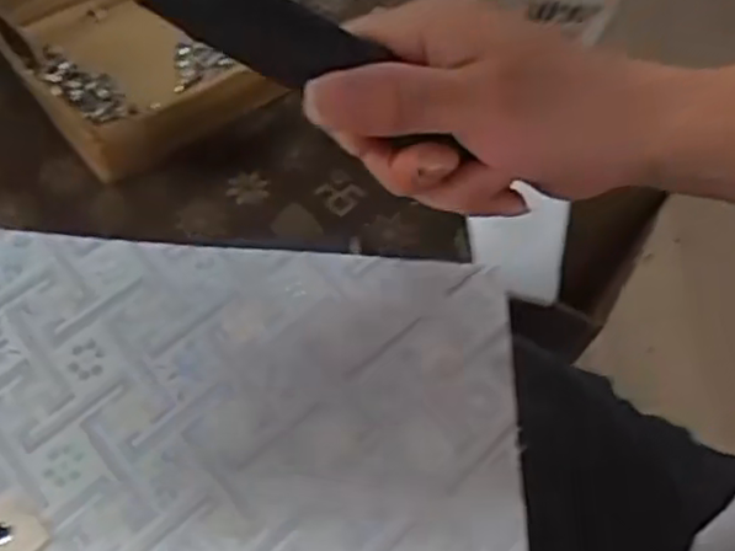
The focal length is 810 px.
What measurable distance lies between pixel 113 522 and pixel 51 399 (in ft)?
0.197

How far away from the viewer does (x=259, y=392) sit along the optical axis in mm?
339

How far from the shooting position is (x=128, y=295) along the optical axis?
0.354 metres

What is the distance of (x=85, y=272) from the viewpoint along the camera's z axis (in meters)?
0.356

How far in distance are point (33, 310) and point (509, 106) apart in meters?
0.216

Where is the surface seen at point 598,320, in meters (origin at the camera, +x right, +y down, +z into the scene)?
(0.238, 0.049, 0.870)

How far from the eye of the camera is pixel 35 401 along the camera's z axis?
1.070ft

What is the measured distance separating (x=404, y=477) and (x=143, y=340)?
0.126 metres

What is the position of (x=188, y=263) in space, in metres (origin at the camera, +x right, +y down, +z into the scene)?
(-0.084, -0.005, 0.370)

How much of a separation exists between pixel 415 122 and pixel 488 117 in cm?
2.5

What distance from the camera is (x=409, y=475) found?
33.1cm

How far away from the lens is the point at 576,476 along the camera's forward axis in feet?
1.762

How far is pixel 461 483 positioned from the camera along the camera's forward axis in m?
0.332

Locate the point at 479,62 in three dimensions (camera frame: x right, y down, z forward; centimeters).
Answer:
(3.8, -7.4, 29.0)

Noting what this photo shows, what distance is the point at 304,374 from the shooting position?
13.67 inches

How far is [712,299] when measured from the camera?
118.8 centimetres

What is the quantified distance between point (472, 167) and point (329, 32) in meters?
0.075
